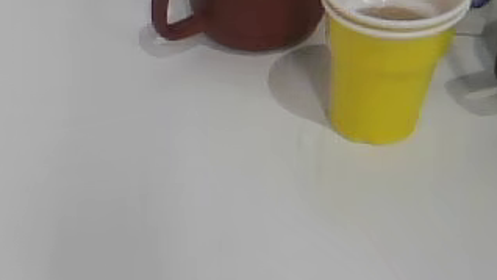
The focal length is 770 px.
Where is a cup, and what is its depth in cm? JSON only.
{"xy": [397, 0], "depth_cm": 40.7}
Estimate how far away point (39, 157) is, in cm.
43.1
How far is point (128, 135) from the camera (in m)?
0.439
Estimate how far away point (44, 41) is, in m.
0.508
